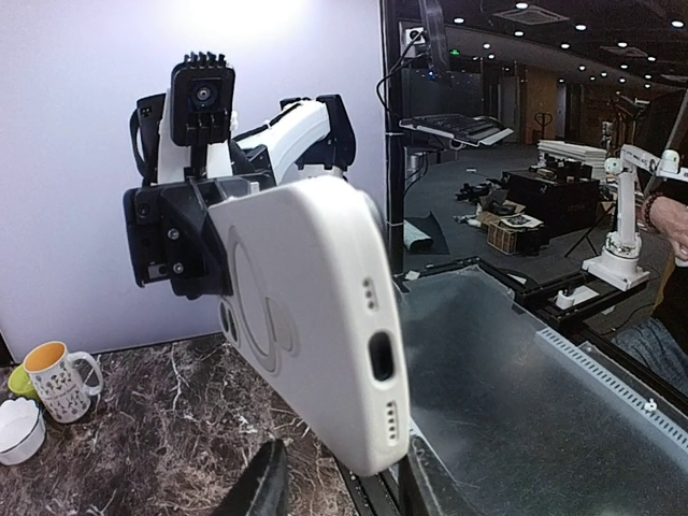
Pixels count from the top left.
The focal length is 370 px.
Measured from the camera, the point at (68, 163) is 578 millimetres away.
Measured from the camera, the point at (527, 137) is 4551 millimetres away.
Measured from the camera, the point at (602, 52) is 3961 millimetres away.
Measured from the camera, the point at (329, 255) is 66 millimetres away.
Measured from the camera, the point at (102, 83) is 545 millimetres away.
Measured from the camera, the point at (82, 294) is 674 millimetres away.
